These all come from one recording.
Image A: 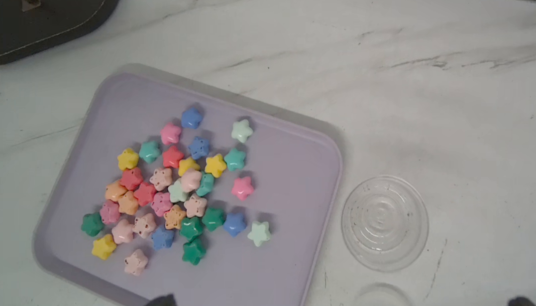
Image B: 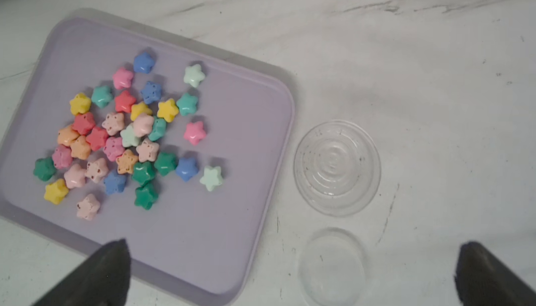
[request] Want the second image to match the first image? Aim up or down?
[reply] up
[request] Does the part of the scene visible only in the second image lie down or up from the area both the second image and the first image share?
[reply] down
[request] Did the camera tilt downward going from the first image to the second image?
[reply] yes
